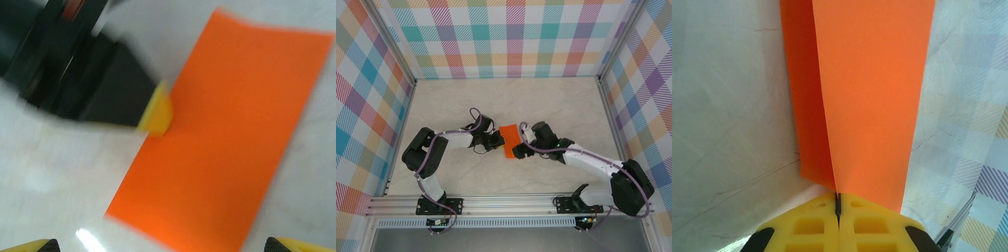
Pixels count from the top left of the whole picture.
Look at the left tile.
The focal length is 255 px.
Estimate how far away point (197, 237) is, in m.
0.18
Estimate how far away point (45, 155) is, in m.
0.25
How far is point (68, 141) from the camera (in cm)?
24.5
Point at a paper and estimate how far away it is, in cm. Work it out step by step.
Position in the image: (225, 155)
Edges: (167, 245), (266, 27)
Size in the image = sqrt((266 - 167)^2 + (245 - 27)^2) = 239 px
True size ≈ 19.1 cm
Depth = focal length * true size / size in the image = 255 * 19.1 / 239 = 20.4 cm
